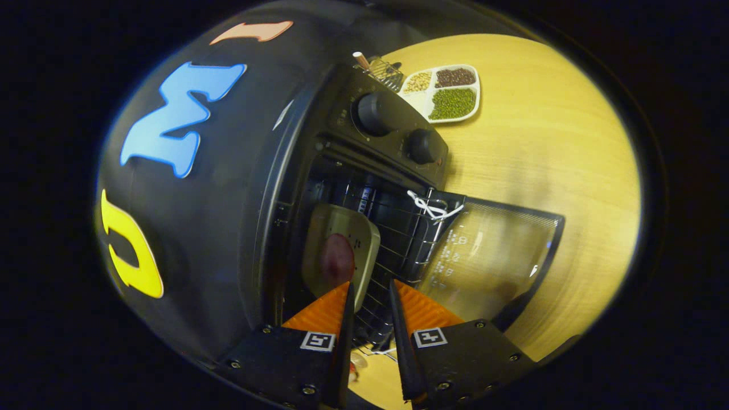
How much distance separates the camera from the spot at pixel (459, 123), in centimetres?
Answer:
around 20.9 centimetres
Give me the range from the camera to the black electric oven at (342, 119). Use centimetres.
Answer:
around 10.1 centimetres
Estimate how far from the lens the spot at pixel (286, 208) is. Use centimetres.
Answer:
around 9.4 centimetres
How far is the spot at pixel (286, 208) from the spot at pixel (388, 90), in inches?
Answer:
around 5.1 inches
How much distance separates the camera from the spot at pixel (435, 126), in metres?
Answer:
around 0.236 metres
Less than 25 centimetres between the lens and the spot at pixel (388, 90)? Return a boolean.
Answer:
true
